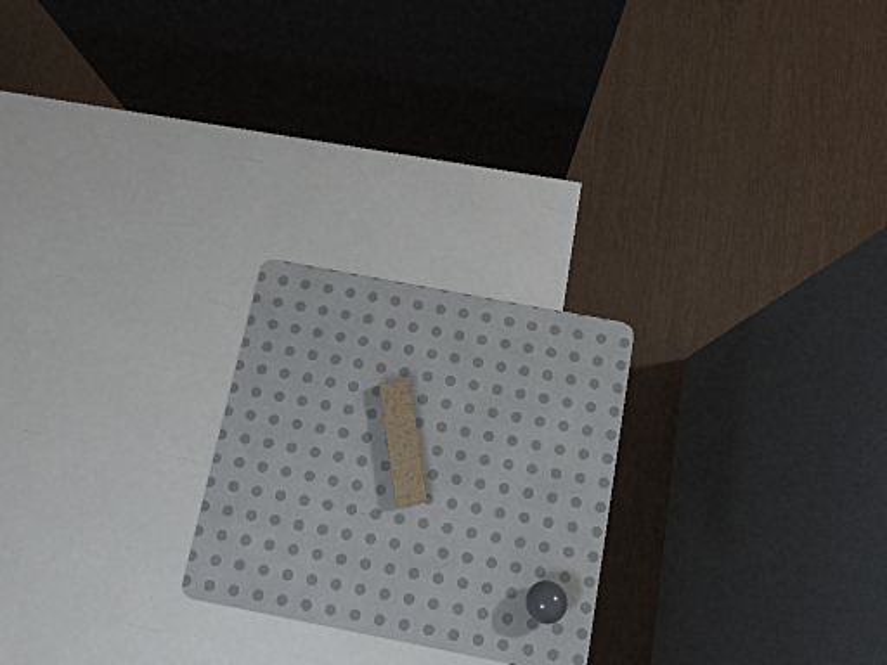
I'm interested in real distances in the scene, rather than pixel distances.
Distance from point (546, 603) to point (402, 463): 20.4 centimetres
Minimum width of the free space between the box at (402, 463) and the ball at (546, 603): 13.8 centimetres
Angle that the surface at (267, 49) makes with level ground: 90 degrees
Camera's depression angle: 78 degrees
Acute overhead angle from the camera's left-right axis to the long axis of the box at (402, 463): 81 degrees
